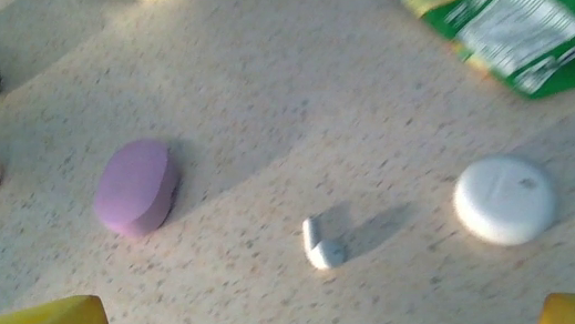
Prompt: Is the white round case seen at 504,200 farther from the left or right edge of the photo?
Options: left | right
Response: left

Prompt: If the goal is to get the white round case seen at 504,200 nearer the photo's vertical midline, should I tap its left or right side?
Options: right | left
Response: right

